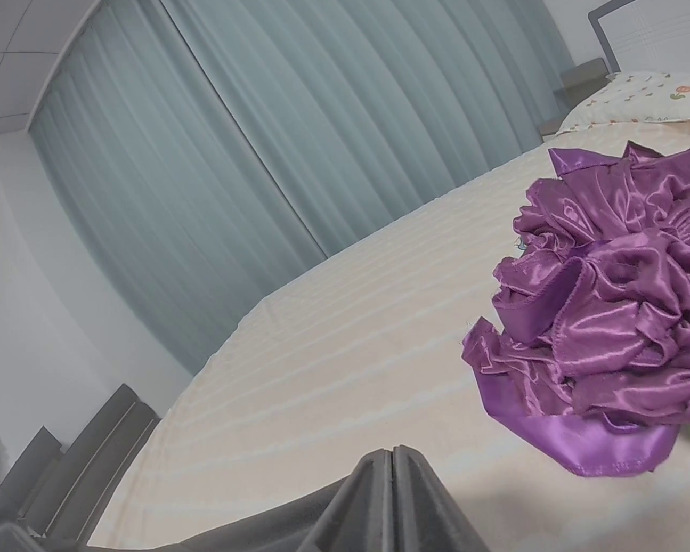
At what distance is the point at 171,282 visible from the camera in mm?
1820

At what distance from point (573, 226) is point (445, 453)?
0.717 feet

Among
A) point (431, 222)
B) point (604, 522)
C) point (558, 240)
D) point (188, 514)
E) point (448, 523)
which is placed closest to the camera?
point (448, 523)

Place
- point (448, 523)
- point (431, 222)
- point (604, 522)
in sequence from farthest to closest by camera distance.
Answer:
1. point (431, 222)
2. point (604, 522)
3. point (448, 523)

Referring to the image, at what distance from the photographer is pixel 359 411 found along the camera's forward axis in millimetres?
277

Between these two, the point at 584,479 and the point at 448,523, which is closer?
the point at 448,523

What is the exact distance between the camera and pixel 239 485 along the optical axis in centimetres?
27.4

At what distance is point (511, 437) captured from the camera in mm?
153

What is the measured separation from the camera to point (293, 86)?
1.272 meters

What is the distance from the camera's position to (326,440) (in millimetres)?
265

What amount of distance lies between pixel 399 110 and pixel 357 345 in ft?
4.154

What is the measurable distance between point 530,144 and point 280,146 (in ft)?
4.322

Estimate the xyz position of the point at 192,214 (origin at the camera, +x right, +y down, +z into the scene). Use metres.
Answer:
(-0.946, -0.387, 1.619)

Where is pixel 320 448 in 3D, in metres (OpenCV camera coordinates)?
(-0.030, 0.180, 0.259)

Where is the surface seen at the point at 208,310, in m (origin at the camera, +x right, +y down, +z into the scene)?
(-0.976, 0.224, 1.876)

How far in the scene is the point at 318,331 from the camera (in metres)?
0.546

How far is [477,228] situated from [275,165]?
1212 millimetres

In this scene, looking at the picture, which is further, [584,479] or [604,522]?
[584,479]

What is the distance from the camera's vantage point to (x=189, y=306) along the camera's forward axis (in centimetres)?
188.5

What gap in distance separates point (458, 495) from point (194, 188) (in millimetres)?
1844

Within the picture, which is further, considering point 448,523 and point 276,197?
point 276,197

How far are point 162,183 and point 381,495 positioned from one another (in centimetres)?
198.5

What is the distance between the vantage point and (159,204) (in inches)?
63.22
